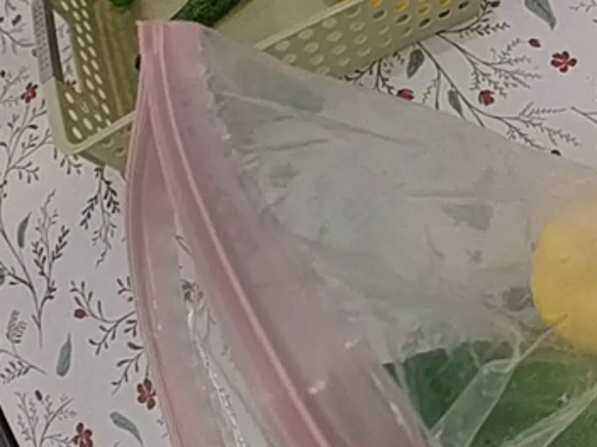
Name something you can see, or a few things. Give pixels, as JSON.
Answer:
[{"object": "pink zipper", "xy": [260, 342]}, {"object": "zip-top bag", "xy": [362, 207]}]

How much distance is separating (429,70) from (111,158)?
214mm

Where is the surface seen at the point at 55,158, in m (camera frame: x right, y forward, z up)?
(-0.194, 0.432, 0.050)

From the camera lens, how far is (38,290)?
405mm

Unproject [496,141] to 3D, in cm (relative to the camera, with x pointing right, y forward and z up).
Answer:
(12.1, 33.8, 5.1)

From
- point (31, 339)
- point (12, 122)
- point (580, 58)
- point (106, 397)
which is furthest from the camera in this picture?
point (12, 122)

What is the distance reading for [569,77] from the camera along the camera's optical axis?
1.117ft

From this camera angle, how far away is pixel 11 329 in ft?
1.322

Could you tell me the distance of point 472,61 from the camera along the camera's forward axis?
1.184 ft

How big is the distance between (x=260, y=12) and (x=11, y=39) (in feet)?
0.856

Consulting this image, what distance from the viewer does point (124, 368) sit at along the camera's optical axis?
36.9 cm

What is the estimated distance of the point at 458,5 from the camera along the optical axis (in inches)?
13.77

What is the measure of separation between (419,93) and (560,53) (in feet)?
0.330

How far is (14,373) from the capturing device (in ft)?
1.289

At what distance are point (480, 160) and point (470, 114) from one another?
3.7 cm

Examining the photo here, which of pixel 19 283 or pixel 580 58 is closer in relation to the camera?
pixel 580 58

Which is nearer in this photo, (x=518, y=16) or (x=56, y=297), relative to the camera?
(x=518, y=16)

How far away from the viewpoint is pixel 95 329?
382 millimetres
